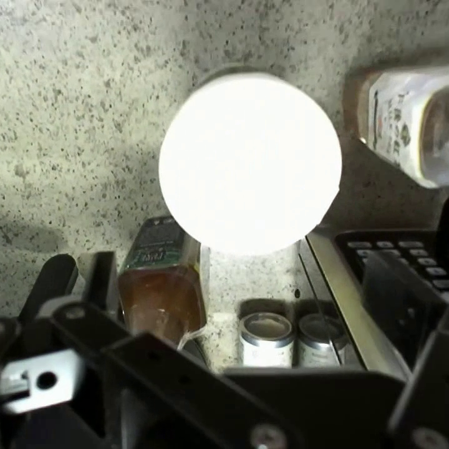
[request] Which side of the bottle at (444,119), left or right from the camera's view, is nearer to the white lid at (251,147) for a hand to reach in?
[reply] Left
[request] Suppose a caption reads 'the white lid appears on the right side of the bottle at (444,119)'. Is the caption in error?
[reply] Yes
